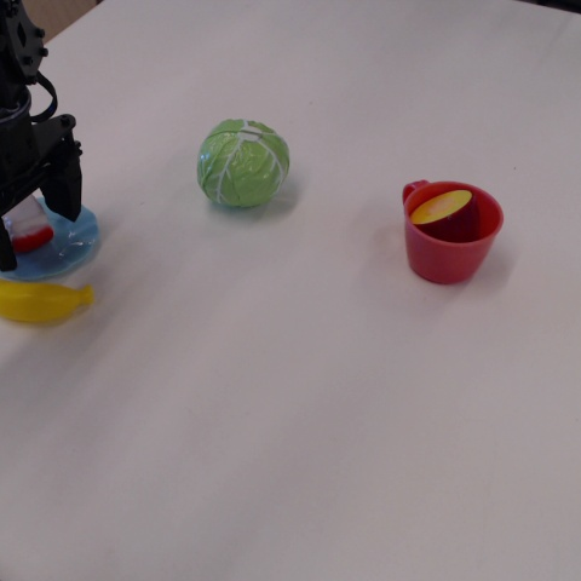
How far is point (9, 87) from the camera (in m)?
0.381
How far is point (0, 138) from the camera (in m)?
0.402
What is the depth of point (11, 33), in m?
0.355
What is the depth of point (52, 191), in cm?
48.7
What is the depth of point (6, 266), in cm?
45.9
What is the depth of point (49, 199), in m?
0.497
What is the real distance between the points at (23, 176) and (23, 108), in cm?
4.8
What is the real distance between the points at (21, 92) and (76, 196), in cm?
9.7
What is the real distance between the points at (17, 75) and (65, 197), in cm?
10.8
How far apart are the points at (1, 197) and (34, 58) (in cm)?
8.9
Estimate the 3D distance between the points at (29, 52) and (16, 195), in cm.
9.5
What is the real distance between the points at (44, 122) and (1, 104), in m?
0.069
